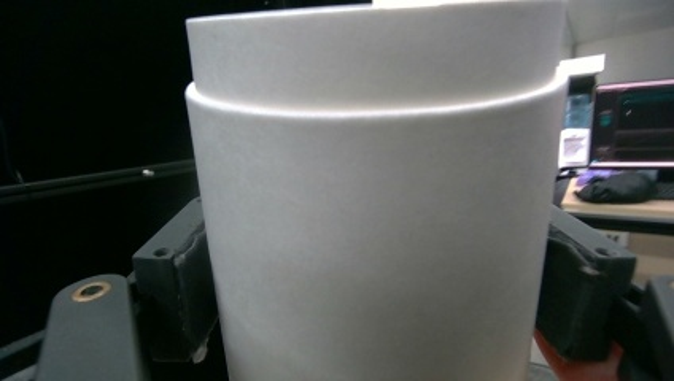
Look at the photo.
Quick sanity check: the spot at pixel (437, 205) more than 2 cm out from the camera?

yes

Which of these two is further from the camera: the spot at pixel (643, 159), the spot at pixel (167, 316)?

spot at pixel (643, 159)

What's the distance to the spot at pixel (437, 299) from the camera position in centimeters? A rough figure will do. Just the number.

5

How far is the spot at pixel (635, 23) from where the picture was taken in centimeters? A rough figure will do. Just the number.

291

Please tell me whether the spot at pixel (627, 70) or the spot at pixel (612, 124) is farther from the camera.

spot at pixel (627, 70)

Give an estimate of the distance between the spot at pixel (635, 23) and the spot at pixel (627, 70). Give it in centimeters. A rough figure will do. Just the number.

38

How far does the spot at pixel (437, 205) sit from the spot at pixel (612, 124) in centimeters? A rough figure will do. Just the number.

186

